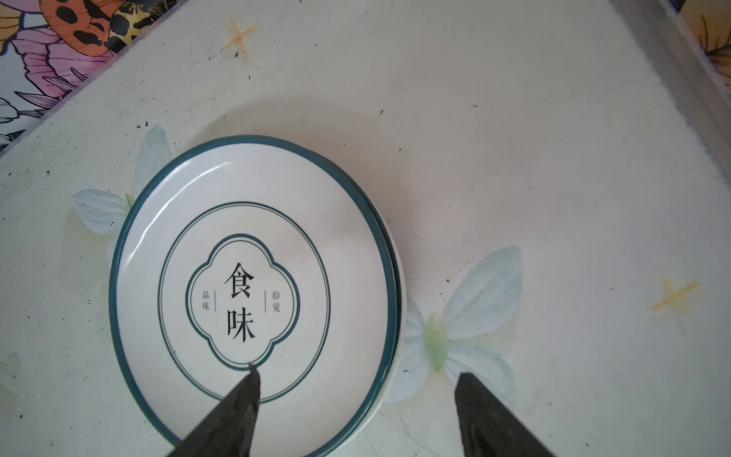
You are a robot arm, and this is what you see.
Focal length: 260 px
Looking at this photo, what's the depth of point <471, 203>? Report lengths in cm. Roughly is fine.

15 centimetres

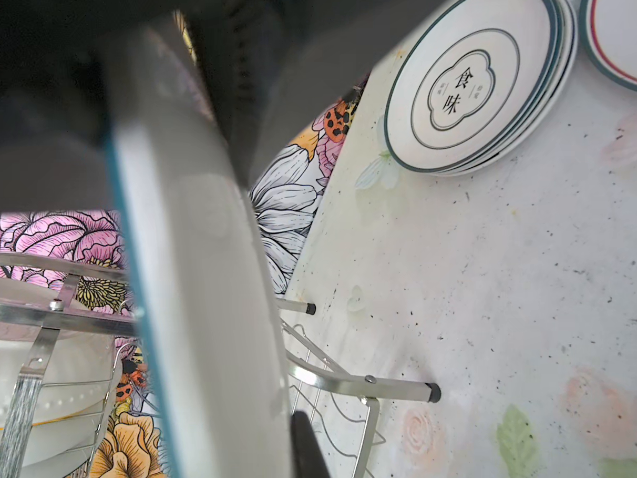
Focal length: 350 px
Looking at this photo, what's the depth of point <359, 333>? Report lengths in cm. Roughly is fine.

46 centimetres

